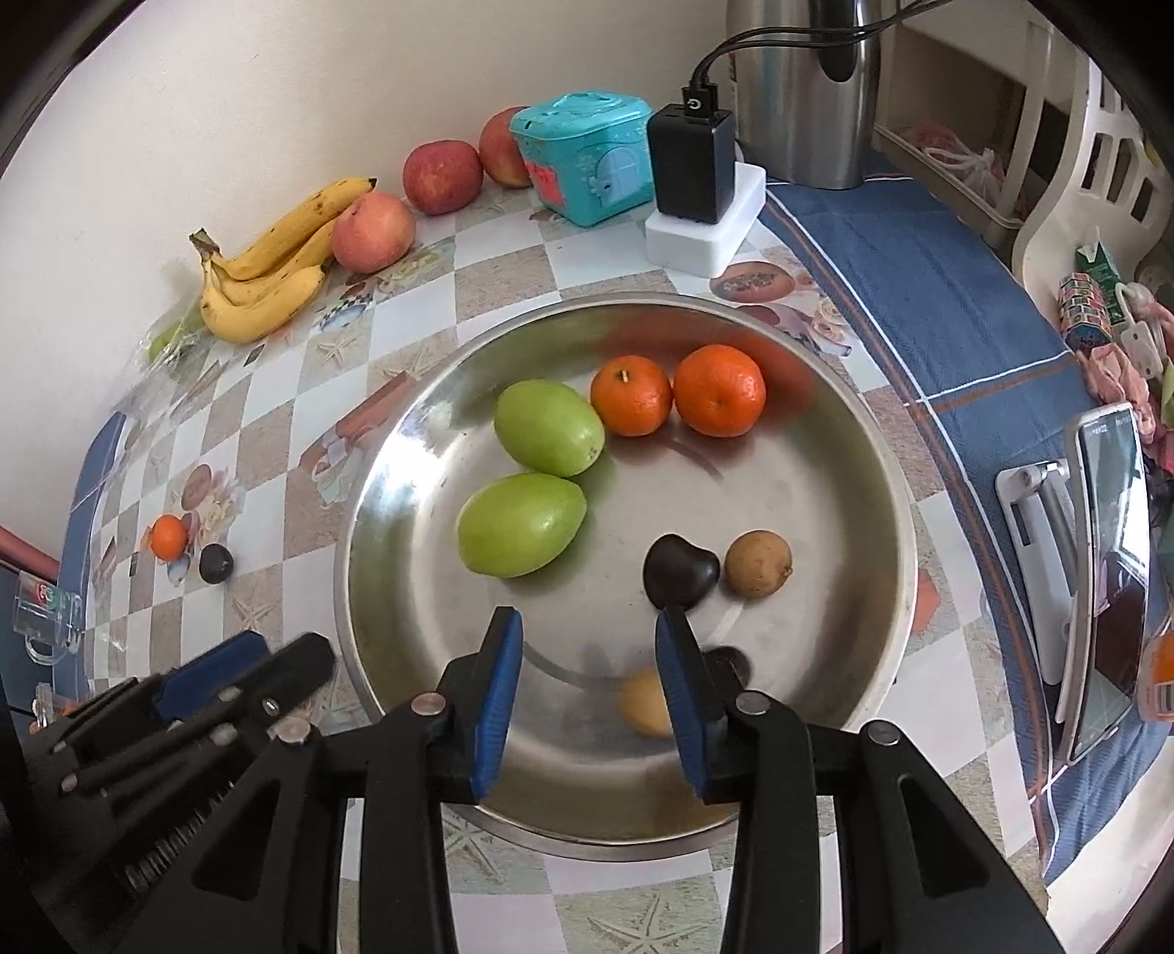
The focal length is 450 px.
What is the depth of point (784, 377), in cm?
17.6
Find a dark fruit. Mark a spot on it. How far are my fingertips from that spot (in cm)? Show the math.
Where the fingertips would meet: at (588, 628), depth: about 12.9 cm
Dark fruit: at (682, 571), depth: about 15.6 cm
Forward = object depth - fingertip depth = 15.6 - 12.9 = 2.7 cm
Right of the fingertips: about 3.4 cm
Down from the fingertips: about -1.3 cm
Total distance = sqrt(forward^2 + right^2 + down^2) = sqrt(2.7^2 + 3.4^2 + (-1.3)^2) = 4.5 cm
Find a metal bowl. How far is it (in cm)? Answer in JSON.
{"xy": [585, 787], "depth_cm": 14.4}
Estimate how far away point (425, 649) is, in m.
0.180
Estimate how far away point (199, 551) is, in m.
0.245
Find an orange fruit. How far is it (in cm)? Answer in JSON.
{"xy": [719, 389], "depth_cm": 16.9}
